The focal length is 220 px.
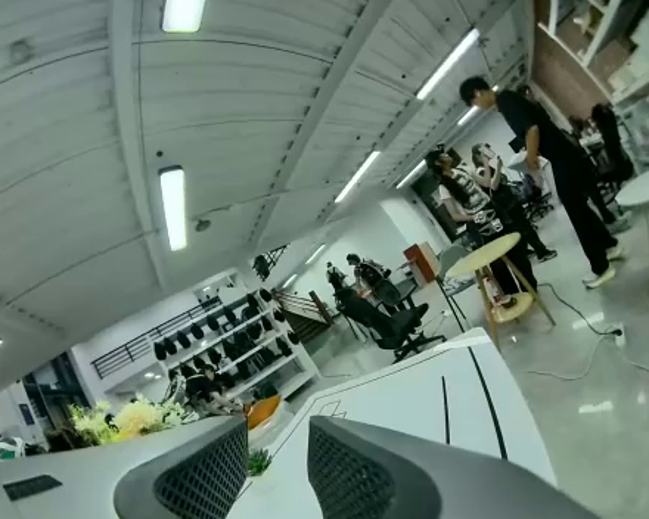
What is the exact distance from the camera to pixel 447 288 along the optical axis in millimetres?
2265

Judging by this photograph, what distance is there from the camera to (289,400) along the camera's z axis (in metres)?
2.896

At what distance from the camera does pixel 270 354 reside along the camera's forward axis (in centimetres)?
307.8

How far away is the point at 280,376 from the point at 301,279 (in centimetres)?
247.8

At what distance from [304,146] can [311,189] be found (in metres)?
1.435

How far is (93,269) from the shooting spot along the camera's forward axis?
1.826 m

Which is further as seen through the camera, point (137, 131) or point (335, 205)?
point (335, 205)

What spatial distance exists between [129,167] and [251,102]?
4.025 feet

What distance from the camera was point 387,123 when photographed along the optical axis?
3684 mm

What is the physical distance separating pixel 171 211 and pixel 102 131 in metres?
0.904

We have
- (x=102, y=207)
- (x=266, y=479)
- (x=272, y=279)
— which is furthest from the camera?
(x=272, y=279)

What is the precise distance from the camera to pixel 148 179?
1.688 m

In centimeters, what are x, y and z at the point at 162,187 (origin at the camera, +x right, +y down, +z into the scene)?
(-126.4, -64.5, 152.2)

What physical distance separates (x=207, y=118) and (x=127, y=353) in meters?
6.833

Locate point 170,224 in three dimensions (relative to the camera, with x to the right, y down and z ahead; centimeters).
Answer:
(-149.7, -40.9, 190.8)

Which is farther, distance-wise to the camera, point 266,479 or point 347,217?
point 347,217

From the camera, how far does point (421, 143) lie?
197.78 inches

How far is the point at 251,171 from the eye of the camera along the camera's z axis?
2.720 m

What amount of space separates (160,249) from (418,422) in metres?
3.091

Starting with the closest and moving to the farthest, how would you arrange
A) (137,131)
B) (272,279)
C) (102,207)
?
(137,131) < (102,207) < (272,279)

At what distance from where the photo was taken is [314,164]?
138.60 inches

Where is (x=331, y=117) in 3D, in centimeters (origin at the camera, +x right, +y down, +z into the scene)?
(13.7, -183.0, 276.1)
